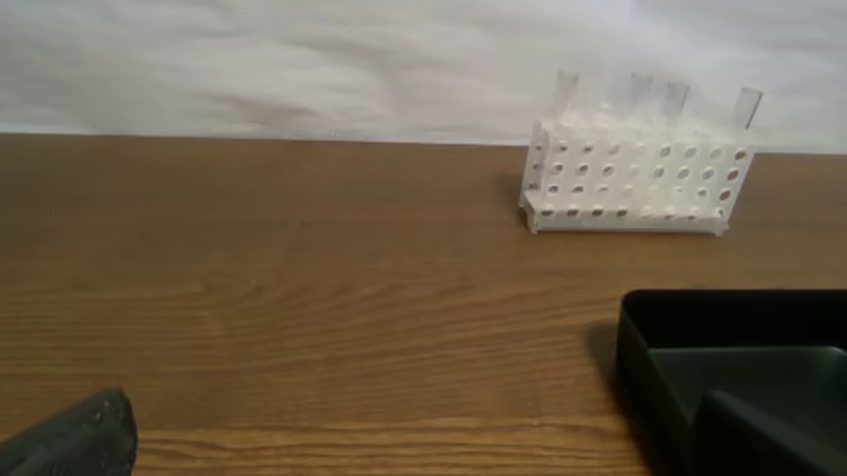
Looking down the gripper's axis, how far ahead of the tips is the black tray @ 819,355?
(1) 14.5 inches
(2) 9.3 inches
2
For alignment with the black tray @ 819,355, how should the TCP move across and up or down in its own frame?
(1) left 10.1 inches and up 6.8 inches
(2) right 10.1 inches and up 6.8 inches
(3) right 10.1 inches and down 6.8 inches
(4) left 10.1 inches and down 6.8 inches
3
